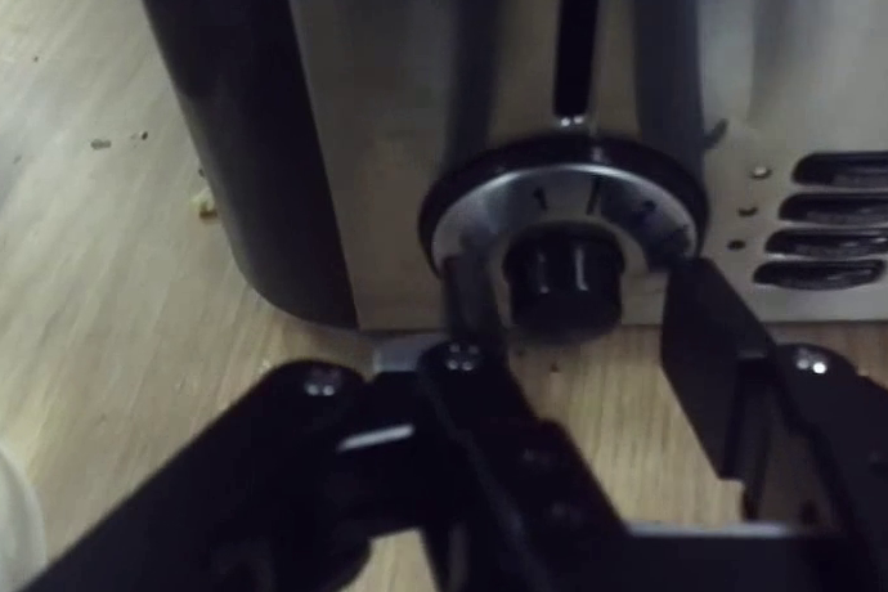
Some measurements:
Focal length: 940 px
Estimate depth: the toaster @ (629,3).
Approximately 12.7 centimeters.
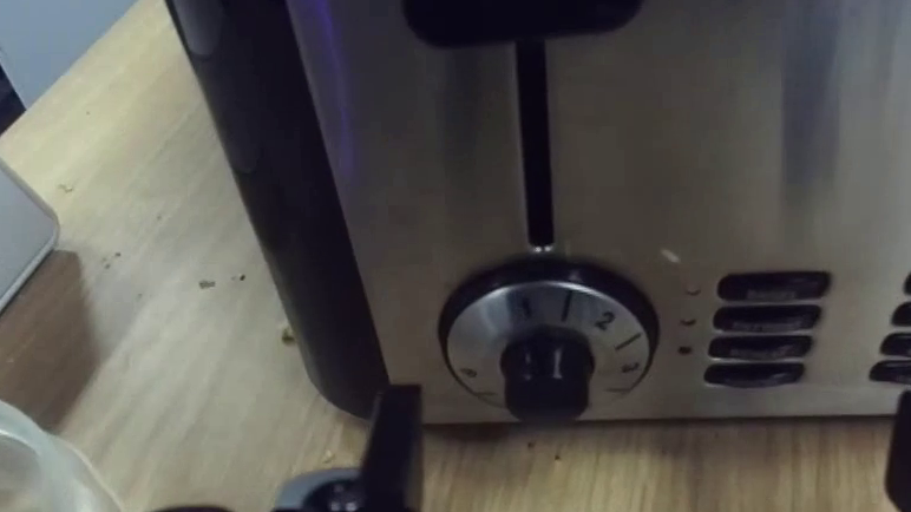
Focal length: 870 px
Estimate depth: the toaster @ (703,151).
Approximately 16.3 centimeters.
